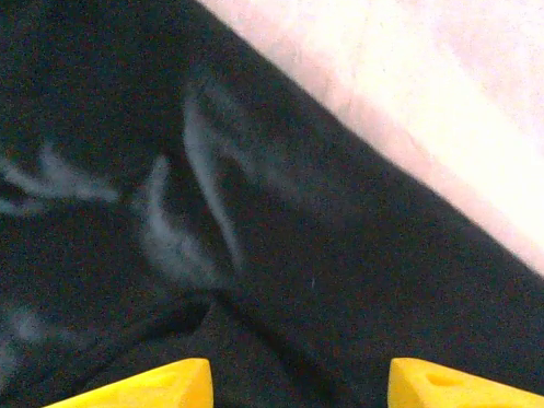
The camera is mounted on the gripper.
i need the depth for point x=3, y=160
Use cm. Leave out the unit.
18.6
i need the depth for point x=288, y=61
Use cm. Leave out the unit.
17.4
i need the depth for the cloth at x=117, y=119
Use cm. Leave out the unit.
18.0
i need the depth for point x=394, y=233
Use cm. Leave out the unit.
18.3
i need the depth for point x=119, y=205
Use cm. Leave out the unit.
19.0
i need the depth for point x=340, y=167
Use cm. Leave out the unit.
18.0
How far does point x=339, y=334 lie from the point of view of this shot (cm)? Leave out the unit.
19.3
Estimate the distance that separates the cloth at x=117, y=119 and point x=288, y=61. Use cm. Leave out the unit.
7.4
